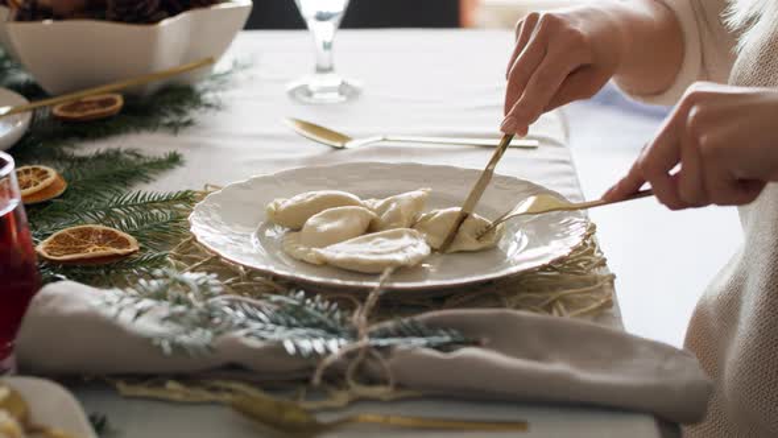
(1) How long is it, the cutlery on table at column 363, row 141?
Solution: 216mm
(2) Sanity check: how long is the beige linen napkin really?
Solution: 383mm
(3) What is the true length of the fir sprig at column 261, row 318, not its size in pixels?
Solution: 208mm
(4) How long is the white plate at column 265, row 253 at its longest point?
Solution: 266mm
